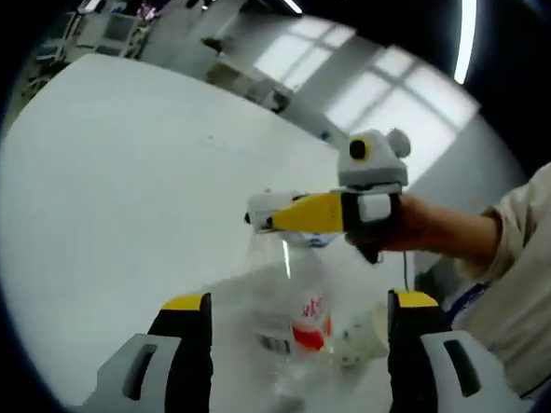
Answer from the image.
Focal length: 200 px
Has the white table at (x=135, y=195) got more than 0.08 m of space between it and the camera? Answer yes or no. yes
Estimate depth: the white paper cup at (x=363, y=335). Close to 0.162 m.
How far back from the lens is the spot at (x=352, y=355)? The depth is 0.161 m.
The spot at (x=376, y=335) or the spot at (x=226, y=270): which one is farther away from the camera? It would be the spot at (x=226, y=270).
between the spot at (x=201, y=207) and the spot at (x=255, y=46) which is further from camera That's the spot at (x=255, y=46).
